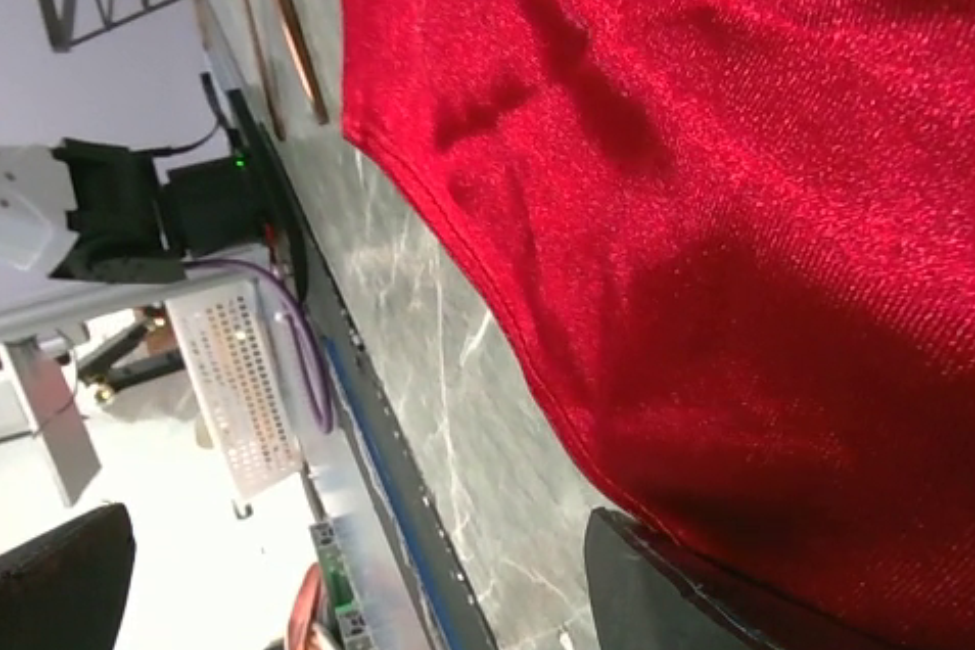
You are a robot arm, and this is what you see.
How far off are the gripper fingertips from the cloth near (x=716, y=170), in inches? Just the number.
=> 3.4
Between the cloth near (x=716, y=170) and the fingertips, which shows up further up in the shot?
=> the cloth near (x=716, y=170)
